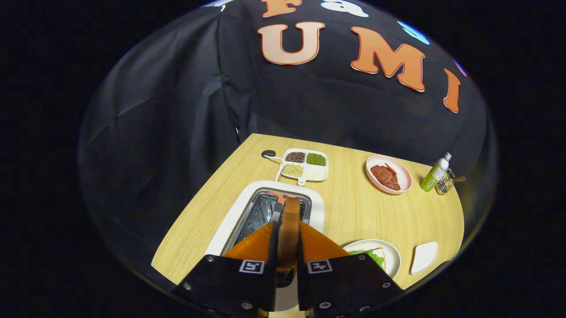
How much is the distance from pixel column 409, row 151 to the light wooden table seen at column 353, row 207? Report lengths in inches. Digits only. 21.3
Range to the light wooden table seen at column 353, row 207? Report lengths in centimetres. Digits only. 35.8
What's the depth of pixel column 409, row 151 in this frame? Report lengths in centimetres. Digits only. 55.7
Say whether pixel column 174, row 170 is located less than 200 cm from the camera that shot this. Yep
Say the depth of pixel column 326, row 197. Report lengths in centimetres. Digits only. 39.1
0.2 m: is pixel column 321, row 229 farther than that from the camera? Nope
